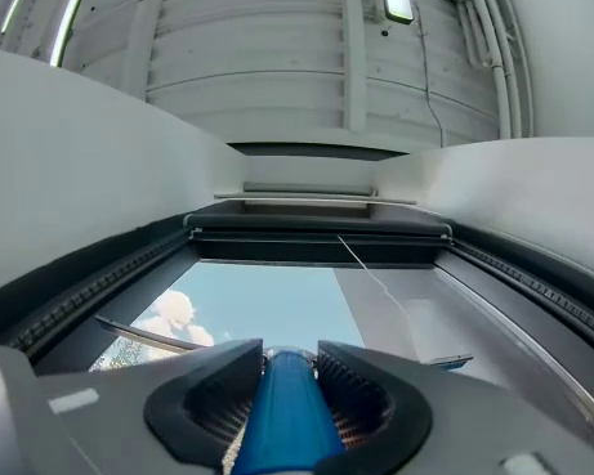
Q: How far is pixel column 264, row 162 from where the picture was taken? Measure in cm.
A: 108cm
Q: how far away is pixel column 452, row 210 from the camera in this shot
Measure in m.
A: 0.50m
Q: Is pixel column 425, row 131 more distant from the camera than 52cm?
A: yes
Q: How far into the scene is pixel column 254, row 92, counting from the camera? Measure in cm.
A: 122cm
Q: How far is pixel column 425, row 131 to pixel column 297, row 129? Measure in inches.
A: 41in
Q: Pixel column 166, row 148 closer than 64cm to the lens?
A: yes
